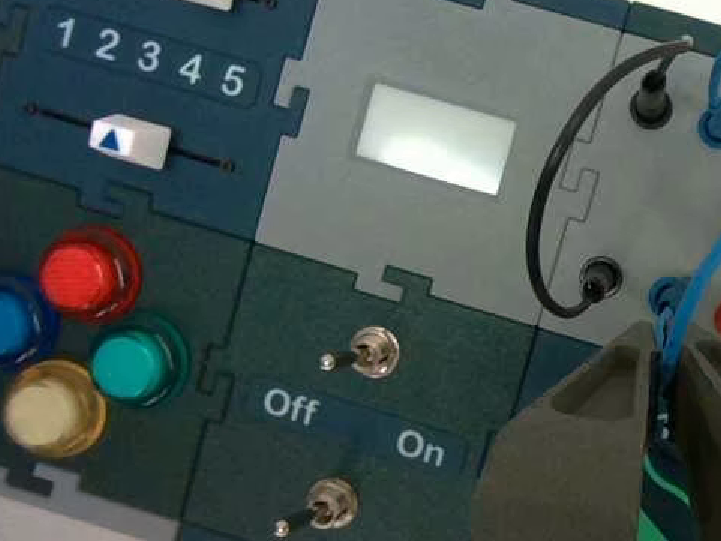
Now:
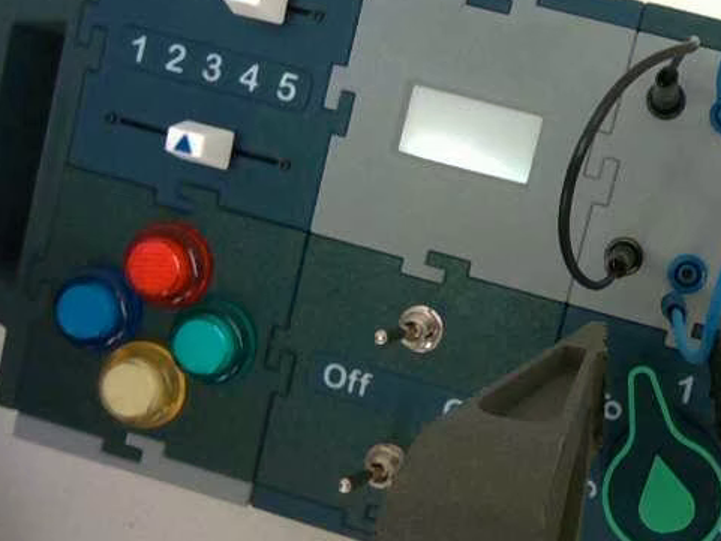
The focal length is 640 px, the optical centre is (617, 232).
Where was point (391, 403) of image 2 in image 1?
[340, 434]
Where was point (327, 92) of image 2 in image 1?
[278, 87]
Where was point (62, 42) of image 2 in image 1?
out of view
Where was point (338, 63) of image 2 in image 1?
[291, 56]
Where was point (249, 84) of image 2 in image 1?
[190, 76]
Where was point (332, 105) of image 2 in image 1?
[283, 102]
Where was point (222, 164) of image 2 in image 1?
[156, 163]
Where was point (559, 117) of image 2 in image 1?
[534, 123]
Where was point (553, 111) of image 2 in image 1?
[527, 116]
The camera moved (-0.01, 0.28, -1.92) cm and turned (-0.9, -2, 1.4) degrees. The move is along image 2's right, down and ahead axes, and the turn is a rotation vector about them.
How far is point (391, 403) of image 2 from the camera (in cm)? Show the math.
In image 1: (340, 434)
Lens distortion: small
With the camera's turn undone = (340, 434) rotated by (0.9, 2, -1.4) degrees = (372, 427)
Parallax in y = 427 - 403 = 24 px
Pixels from centre = 427 - 232 = 195 px
Depth = (focal length × move down - pixels from centre × move ahead) / parallax = (640 × 0.28 - 195 × (-1.92)) / 24 = (179.2 - (-374.4)) / 24 = 553.6 / 24 = 23.1 cm
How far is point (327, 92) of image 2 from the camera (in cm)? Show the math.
In image 1: (278, 87)
Lens distortion: small
With the camera's turn undone = (278, 87) rotated by (0.9, 2, -1.4) degrees = (301, 87)
Parallax in x = 301 - 327 = -26 px
Pixels from centre = 301 - 617 = -316 px
Depth = (focal length × move right - pixels from centre × move ahead) / parallax = (640 × (-0.01) - (-316) × (-1.92)) / (-26) = (-6.4 - 606.72) / (-26) = -613.12 / (-26) = 23.6 cm
